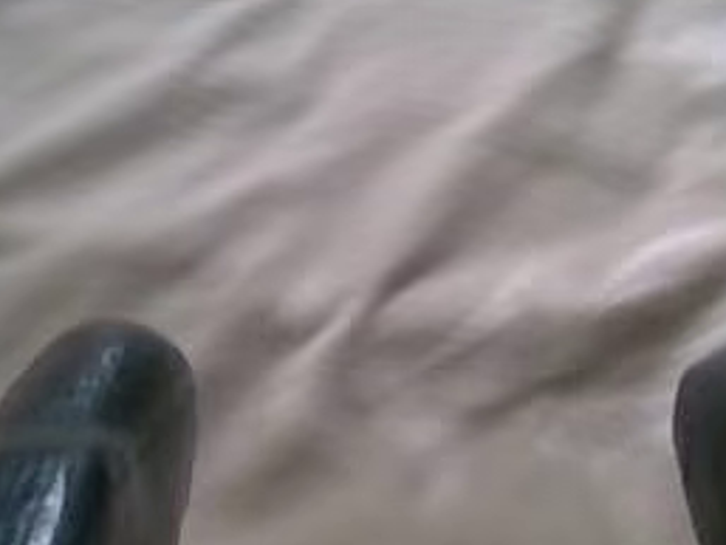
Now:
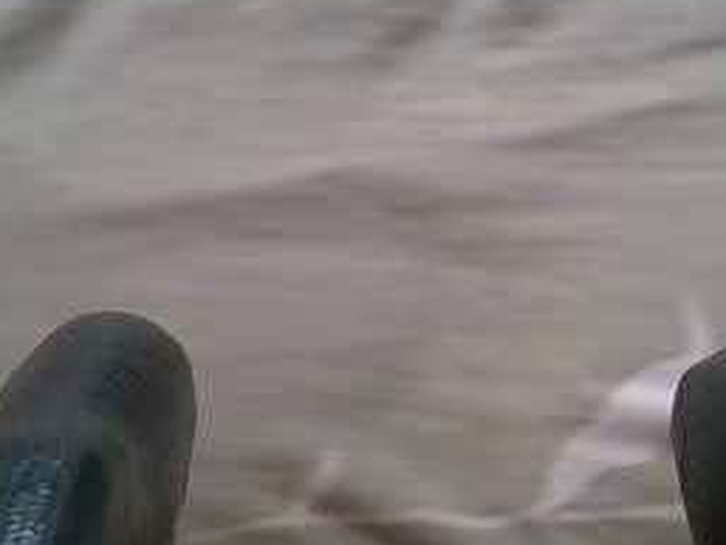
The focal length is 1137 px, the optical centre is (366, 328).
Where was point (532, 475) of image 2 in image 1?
out of view
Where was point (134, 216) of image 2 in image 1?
out of view
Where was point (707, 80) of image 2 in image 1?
out of view
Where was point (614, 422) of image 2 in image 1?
out of view
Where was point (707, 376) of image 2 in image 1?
on the gripper
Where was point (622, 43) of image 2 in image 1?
out of view
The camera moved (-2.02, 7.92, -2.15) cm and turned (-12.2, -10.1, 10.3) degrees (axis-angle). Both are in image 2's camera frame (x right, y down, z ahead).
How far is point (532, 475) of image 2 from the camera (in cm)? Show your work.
Same point in image 1: out of view, so can't triangulate
Depth by eye ~ 29.6 cm
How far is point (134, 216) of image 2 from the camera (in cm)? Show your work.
Same point in image 1: out of view, so can't triangulate
Depth by eye ~ 35.0 cm
